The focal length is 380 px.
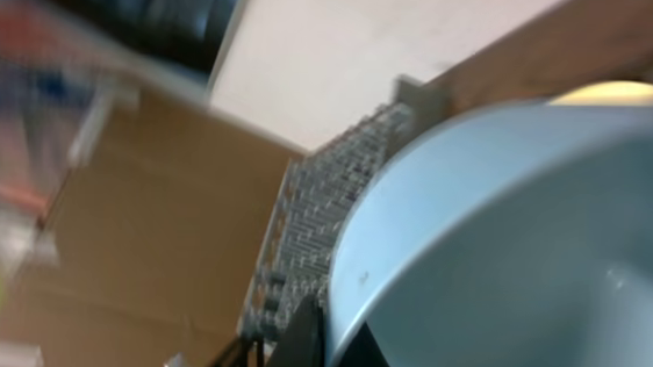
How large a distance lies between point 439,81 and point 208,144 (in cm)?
70.1

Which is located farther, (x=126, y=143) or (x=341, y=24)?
(x=126, y=143)

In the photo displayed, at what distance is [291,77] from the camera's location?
0.85 meters

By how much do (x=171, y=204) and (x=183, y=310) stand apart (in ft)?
0.94

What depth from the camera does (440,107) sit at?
25.28 inches

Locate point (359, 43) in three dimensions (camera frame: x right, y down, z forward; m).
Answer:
(0.060, -0.252, 0.682)

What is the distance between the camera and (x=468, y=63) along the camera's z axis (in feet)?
2.07

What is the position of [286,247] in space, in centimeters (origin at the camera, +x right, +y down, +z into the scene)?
(-10.3, 16.6, 96.7)

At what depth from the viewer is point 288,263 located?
95.2 cm

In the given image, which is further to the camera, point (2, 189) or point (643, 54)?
point (2, 189)

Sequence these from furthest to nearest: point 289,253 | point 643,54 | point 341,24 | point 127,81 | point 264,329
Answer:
point 127,81
point 289,253
point 264,329
point 341,24
point 643,54

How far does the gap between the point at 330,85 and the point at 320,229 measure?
322 millimetres

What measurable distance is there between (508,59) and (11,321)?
1.14 metres

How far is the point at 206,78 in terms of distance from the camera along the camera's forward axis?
40.82 inches

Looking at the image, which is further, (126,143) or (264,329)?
(126,143)

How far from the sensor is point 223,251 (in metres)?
1.08

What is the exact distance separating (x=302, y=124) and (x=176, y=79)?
38.5cm

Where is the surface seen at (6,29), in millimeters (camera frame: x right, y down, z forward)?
(-796, -383, 925)

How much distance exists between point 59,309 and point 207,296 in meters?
0.34

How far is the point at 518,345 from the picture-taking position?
14.2 centimetres

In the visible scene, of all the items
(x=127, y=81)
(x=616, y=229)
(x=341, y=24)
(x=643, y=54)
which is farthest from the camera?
(x=127, y=81)

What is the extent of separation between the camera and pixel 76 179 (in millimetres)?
944

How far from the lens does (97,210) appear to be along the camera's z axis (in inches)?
37.52
